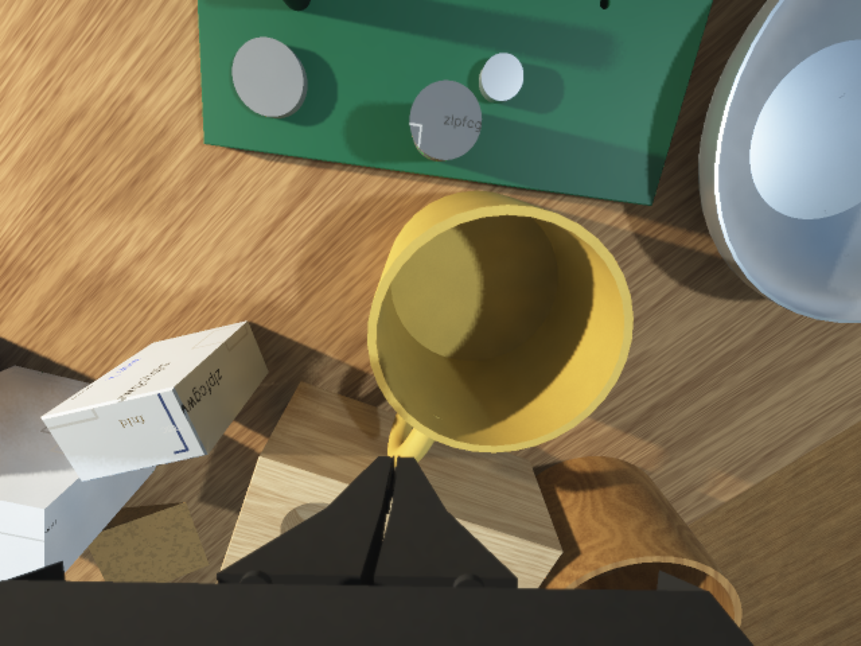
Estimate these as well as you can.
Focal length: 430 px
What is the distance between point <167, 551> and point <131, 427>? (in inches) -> 6
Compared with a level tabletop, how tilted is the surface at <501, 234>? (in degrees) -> 0
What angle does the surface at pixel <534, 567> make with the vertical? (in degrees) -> 90
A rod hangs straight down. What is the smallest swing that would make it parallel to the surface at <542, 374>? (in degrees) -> 0
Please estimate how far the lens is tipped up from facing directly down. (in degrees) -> 20
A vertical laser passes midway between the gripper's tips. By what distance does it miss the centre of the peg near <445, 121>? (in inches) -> 4
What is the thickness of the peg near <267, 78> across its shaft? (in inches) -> 1
